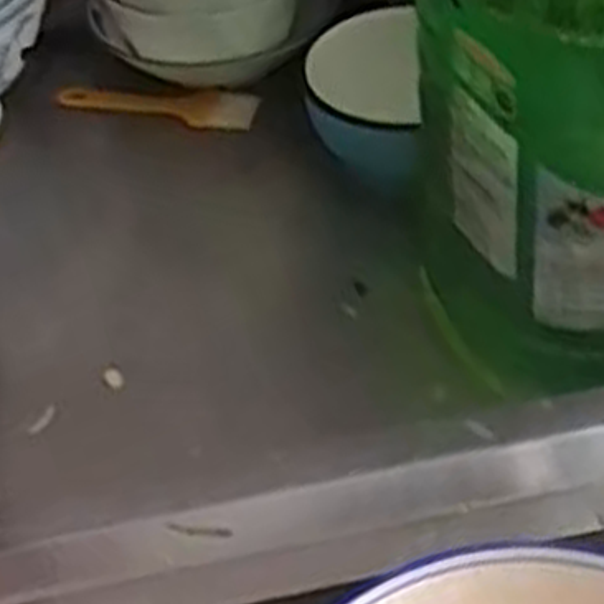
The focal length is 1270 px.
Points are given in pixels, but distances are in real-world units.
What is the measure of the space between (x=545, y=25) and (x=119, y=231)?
42.2cm

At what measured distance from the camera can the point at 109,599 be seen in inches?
24.43

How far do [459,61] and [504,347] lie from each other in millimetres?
247

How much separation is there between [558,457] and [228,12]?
16.78 inches

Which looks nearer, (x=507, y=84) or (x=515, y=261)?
(x=507, y=84)

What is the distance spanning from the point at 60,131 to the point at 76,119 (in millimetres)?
17

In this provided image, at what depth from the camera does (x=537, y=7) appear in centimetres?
54.1

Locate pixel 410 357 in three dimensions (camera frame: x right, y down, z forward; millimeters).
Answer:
(68, 35, 821)

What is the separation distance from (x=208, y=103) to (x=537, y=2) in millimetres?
469

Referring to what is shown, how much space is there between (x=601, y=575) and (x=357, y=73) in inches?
15.32

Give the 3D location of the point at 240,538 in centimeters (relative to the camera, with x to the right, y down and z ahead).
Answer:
(-3.0, 11.4, 62.8)

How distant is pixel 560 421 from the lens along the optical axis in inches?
25.82

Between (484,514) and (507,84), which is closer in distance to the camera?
(507,84)

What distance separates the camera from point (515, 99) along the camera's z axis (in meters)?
0.58

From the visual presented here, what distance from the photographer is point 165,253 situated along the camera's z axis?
905mm

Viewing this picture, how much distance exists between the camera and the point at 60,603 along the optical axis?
24.37 inches

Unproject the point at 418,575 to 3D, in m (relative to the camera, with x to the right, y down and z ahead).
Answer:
(0.050, 0.118, 0.570)

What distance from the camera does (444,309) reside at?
80.4 centimetres

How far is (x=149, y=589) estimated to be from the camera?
0.62m

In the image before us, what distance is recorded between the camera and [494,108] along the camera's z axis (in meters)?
0.60

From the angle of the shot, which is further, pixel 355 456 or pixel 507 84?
pixel 355 456
